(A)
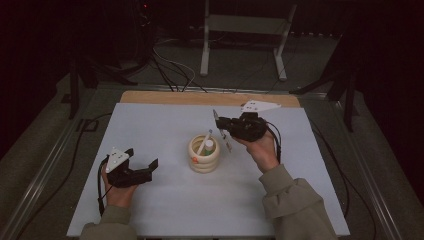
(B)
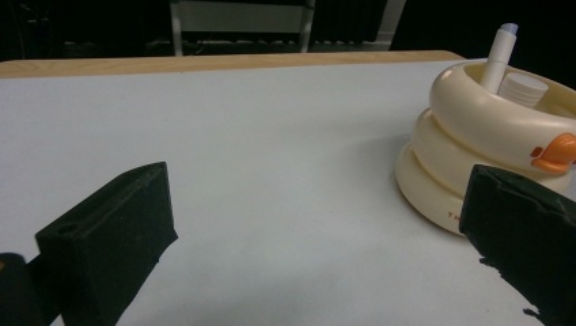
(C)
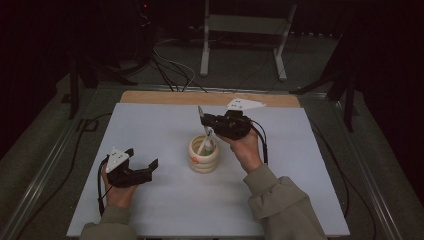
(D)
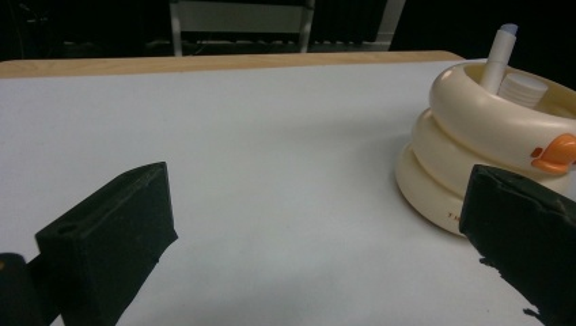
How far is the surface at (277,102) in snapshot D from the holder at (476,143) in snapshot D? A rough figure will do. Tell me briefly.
It's about 8 inches.
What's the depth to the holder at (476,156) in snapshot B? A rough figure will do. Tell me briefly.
Maybe 7 inches.
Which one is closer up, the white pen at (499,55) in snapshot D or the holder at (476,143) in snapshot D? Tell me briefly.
Pretty sure it's the holder.
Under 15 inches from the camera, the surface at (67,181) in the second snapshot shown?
Yes
